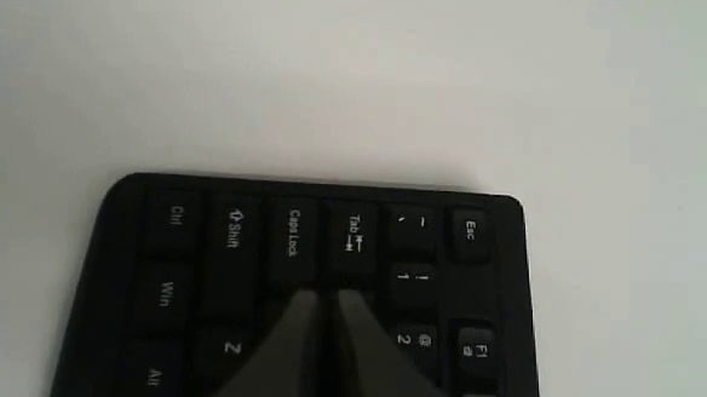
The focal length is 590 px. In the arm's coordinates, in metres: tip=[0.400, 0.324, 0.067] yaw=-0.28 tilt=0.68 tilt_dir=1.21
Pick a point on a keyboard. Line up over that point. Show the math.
Keyboard: at (194, 258)
Where the gripper would land: (302, 377)
Offset right in the picture: about -0.035 m
Offset up in the picture: about 0.034 m
Picture right, in the arm's axes = (cos(yaw), sin(yaw)) = (cos(-0.28), sin(-0.28)) = (0.961, -0.276)
Picture up, in the arm's axes = (-sin(yaw), cos(yaw)) = (0.276, 0.961)
Move = offset right * picture right + offset up * picture up = -0.035 * (0.961, -0.276) + 0.034 * (0.276, 0.961) = (-0.024, 0.042) m
Goal = tip + move = (0.400, 0.324) + (-0.024, 0.042) = (0.376, 0.366) m
Length of the move = sqrt((-0.024)^2 + 0.042^2) = 0.048 m
Lined up before moving (within 0.02 m)? 0.048 >= 0.02, so no
